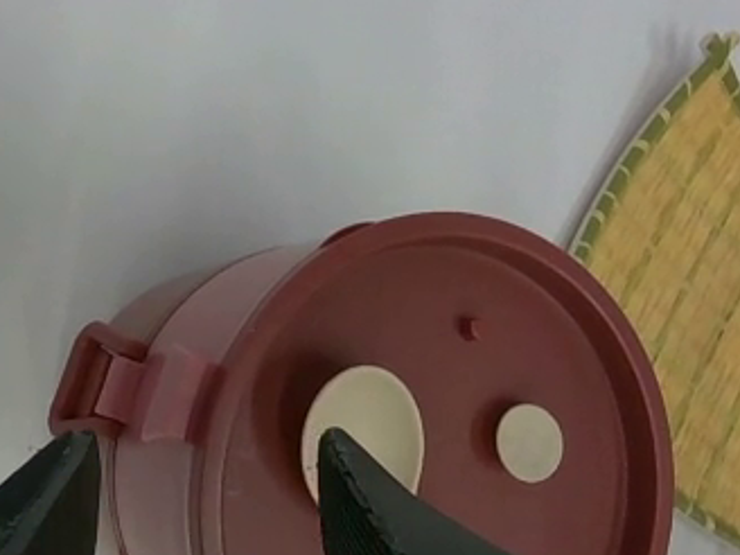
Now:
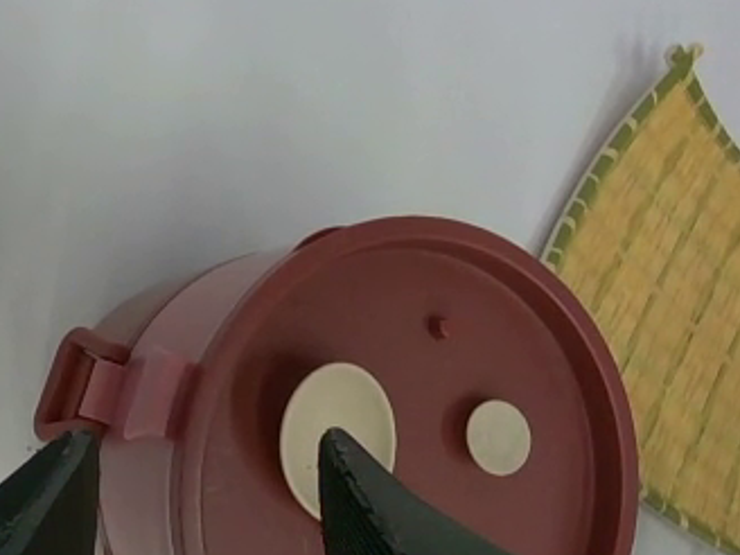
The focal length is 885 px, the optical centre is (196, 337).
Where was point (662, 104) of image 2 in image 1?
[696, 95]
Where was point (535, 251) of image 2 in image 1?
[565, 246]
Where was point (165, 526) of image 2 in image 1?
[183, 532]
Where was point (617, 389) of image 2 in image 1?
[652, 393]
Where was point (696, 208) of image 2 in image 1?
[728, 202]
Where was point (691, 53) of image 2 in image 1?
[728, 41]
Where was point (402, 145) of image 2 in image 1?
[428, 135]
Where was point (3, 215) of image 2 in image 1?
[19, 204]
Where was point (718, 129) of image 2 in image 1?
out of view
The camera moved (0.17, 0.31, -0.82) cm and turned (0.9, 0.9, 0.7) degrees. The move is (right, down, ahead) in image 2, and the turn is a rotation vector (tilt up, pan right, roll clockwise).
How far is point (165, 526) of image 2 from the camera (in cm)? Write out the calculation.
In image 1: (183, 532)
Lens distortion: small
Corrected for the turn = (183, 532) rotated by (-0.9, -0.9, -0.7) degrees = (171, 547)
Shift in y = 547 - 526 = 21 px
Pixels from centre = 547 - 337 = 210 px
Depth = (focal length · move down - pixels from centre · move ahead) / shift = (885 · 0.31 - 210 · (-0.82)) / 21 = (274.35 - (-172.2)) / 21 = 446.55 / 21 = 21.3 cm
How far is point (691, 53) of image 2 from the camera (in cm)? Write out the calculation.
In image 1: (728, 41)
Lens distortion: small
Corrected for the turn = (728, 41) rotated by (-0.9, -0.9, -0.7) degrees = (703, 53)
Shift in x = 703 - 691 = 12 px
Pixels from centre = 703 - 196 = 507 px
Depth = (focal length · move right - pixels from centre · move ahead) / shift = (885 · 0.17 - 507 · (-0.82)) / 12 = (150.45 - (-415.74)) / 12 = 566.19 / 12 = 47.2 cm
